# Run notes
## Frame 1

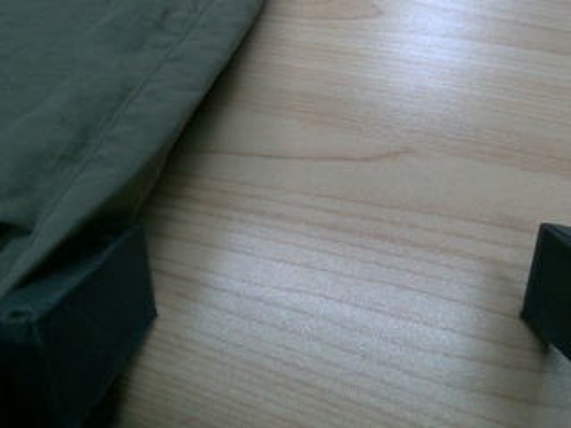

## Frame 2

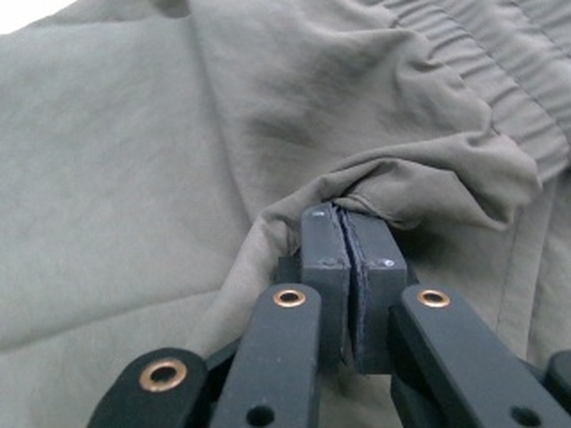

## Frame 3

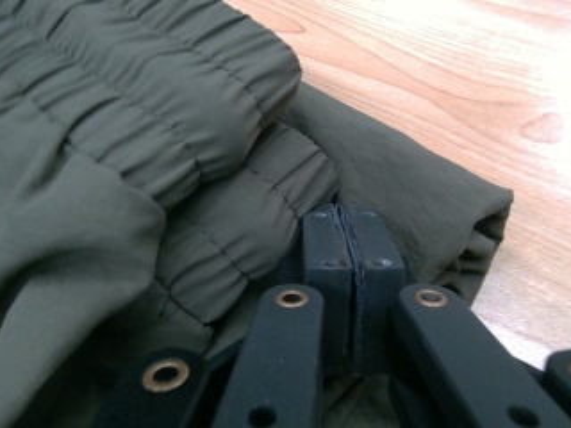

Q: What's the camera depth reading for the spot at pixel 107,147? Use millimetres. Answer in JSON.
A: {"result_mm": 95}
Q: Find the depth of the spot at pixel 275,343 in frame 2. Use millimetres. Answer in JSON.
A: {"result_mm": 63}
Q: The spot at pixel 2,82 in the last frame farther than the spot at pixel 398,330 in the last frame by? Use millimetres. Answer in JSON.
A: {"result_mm": 37}
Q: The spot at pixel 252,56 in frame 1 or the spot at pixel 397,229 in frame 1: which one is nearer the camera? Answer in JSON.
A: {"result": "spot at pixel 397,229 in frame 1"}
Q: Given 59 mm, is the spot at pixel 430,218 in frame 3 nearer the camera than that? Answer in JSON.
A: {"result": false}
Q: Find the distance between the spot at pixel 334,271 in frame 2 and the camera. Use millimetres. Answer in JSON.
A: {"result_mm": 83}
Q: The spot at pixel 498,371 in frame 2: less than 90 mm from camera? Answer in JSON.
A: {"result": true}
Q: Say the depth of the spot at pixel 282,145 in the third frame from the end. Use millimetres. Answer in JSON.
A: {"result_mm": 118}
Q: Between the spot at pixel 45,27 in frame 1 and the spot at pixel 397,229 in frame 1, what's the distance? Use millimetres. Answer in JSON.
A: {"result_mm": 141}
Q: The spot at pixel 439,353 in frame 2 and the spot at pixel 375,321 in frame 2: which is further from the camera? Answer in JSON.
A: {"result": "spot at pixel 375,321 in frame 2"}
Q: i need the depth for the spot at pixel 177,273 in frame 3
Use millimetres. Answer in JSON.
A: {"result_mm": 93}
